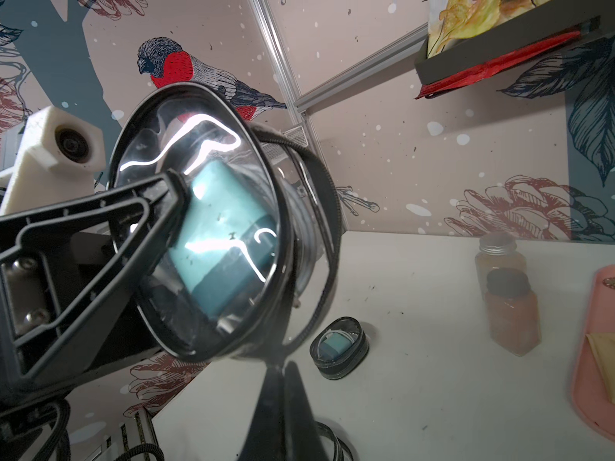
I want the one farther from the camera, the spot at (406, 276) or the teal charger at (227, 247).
spot at (406, 276)
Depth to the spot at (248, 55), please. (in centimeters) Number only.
69.6
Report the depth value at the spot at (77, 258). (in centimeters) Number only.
10.6
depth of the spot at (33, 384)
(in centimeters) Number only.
7.9
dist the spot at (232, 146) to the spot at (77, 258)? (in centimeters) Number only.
8.7
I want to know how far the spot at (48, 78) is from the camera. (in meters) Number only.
0.426
